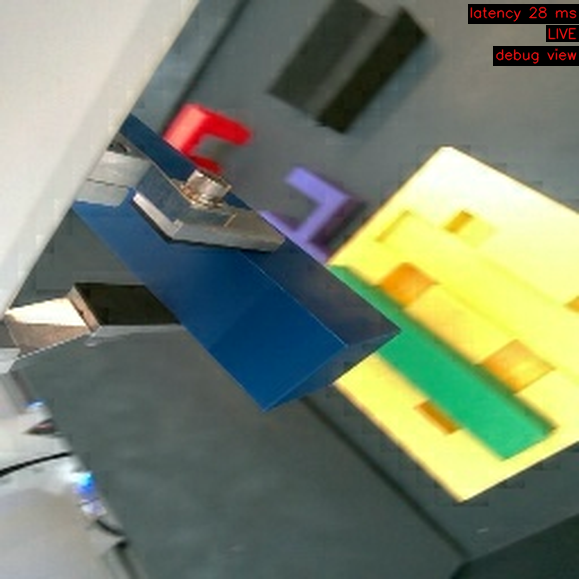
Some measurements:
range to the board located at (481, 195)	31 centimetres
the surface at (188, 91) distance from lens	55 centimetres
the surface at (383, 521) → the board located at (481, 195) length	35 centimetres
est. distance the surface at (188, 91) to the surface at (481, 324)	48 centimetres
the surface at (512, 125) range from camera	34 centimetres
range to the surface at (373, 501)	40 centimetres
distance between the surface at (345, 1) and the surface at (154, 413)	51 centimetres
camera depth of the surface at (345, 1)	39 centimetres
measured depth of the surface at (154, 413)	44 centimetres
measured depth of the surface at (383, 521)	38 centimetres
